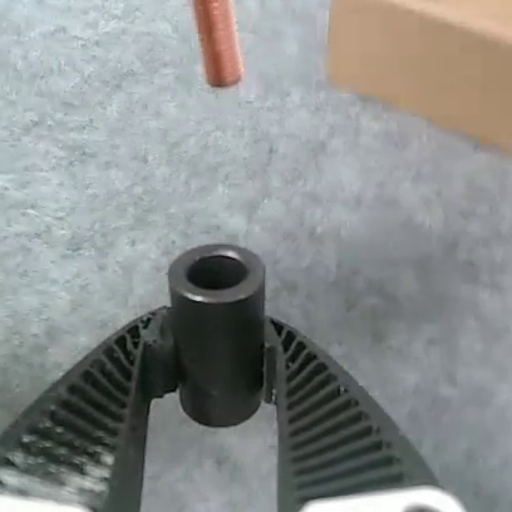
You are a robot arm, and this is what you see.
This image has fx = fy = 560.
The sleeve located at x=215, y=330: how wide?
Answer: 1.9cm
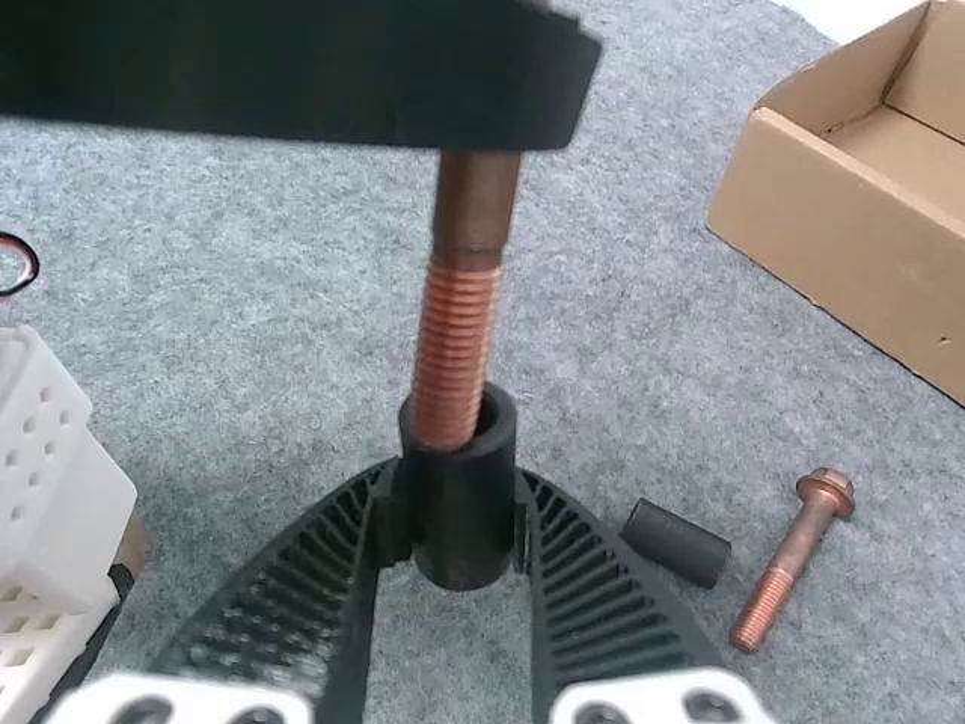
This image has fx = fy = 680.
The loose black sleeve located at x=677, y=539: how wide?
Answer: 1.7cm
